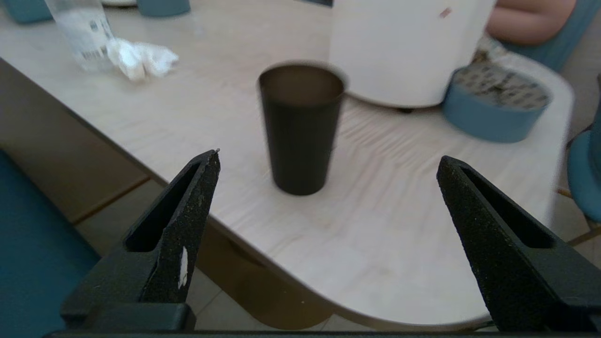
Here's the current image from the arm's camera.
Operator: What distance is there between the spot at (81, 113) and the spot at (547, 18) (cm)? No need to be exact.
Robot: 134 cm
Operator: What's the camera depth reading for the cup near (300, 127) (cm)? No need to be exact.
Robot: 26 cm
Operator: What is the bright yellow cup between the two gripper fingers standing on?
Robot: The cup is dark, not yellow; it stands on a table.
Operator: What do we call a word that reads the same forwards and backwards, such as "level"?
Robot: A palindrome
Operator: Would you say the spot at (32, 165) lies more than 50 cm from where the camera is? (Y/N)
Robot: Y
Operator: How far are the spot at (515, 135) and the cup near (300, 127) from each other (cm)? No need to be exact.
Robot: 31 cm
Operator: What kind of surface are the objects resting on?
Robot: A pale tabletop
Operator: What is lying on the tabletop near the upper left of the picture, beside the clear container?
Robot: It is a crumpled white tissue or napkin.
